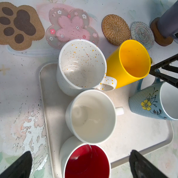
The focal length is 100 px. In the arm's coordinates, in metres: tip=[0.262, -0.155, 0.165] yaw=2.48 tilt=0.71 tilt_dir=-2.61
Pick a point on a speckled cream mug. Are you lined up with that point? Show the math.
Speckled cream mug: pixel (82, 66)
Going straight down, the gripper lands at: (61, 129)
Gap right in the picture ~ 0.045 m
Gap up in the picture ~ 0.146 m
Picture right, in the arm's axes = (cos(yaw), sin(yaw)) = (cos(2.48), sin(2.48)) = (-0.789, 0.614)
Picture up, in the arm's axes = (-sin(yaw), cos(yaw)) = (-0.614, -0.789)
Move = gap right * picture right + gap up * picture up = 0.045 * (-0.789, 0.614) + 0.146 * (-0.614, -0.789) = (-0.125, -0.088) m
New position = tip + move = (0.262, -0.155) + (-0.125, -0.088) = (0.137, -0.243) m
Length of the move = sqrt((-0.125)**2 + (-0.088)**2) = 0.153 m
Lined up (within 0.02 m)? 0.153 >= 0.02, so no
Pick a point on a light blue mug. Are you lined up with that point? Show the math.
Light blue mug: pixel (157, 103)
Going straight down, the gripper lands at: (61, 129)
Gap right in the picture ~ 0.180 m
Gap up in the picture ~ 0.052 m
Picture right, in the arm's axes = (cos(yaw), sin(yaw)) = (cos(2.48), sin(2.48)) = (-0.789, 0.614)
Picture up, in the arm's axes = (-sin(yaw), cos(yaw)) = (-0.614, -0.789)
Move = gap right * picture right + gap up * picture up = 0.180 * (-0.789, 0.614) + 0.052 * (-0.614, -0.789) = (-0.174, 0.069) m
New position = tip + move = (0.262, -0.155) + (-0.174, 0.069) = (0.088, -0.086) m
Length of the move = sqrt((-0.174)**2 + 0.069**2) = 0.187 m
Lined up (within 0.02 m)? 0.187 >= 0.02, so no
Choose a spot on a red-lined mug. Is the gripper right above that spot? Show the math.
Red-lined mug: pixel (86, 162)
Going straight down, the gripper lands at: (61, 129)
Gap right in the picture ~ 0.060 m
Gap up in the picture ~ -0.072 m
Picture right, in the arm's axes = (cos(yaw), sin(yaw)) = (cos(2.48), sin(2.48)) = (-0.789, 0.614)
Picture up, in the arm's axes = (-sin(yaw), cos(yaw)) = (-0.614, -0.789)
Move = gap right * picture right + gap up * picture up = 0.060 * (-0.789, 0.614) + (-0.072) * (-0.614, -0.789) = (-0.003, 0.094) m
New position = tip + move = (0.262, -0.155) + (-0.003, 0.094) = (0.259, -0.061) m
Length of the move = sqrt((-0.003)**2 + 0.094**2) = 0.094 m
Lined up (within 0.02 m)? 0.094 >= 0.02, so no
